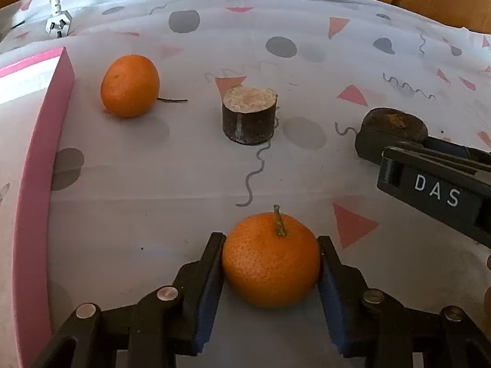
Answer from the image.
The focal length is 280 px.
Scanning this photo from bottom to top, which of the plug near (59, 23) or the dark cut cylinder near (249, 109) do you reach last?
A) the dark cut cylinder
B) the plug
B
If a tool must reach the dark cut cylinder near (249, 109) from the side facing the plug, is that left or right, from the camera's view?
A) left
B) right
A
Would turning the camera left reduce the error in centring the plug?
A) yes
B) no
A
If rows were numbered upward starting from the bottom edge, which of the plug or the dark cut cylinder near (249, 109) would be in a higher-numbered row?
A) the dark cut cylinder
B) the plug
B
